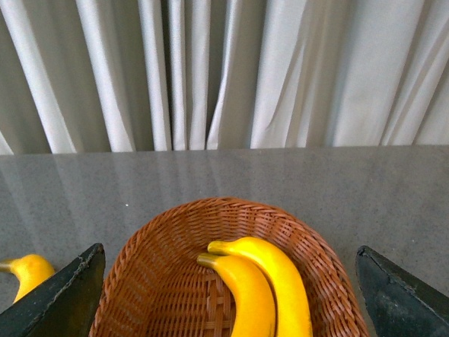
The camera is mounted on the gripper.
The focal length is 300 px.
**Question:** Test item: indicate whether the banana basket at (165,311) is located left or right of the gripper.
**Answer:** Left

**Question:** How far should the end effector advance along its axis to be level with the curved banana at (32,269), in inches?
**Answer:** 7.2 inches

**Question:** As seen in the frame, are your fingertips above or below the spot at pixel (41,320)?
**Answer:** Above

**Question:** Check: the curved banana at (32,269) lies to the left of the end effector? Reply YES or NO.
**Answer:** YES

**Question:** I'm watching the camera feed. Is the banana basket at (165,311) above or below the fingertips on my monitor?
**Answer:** Below

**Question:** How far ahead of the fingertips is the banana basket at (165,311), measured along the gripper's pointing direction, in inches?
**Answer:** 5.6 inches

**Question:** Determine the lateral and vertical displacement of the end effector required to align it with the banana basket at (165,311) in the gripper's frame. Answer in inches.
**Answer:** 2.0 inches to the left / 8.4 inches down

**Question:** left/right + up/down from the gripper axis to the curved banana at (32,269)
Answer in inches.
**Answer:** 8.4 inches to the left / 7.6 inches down

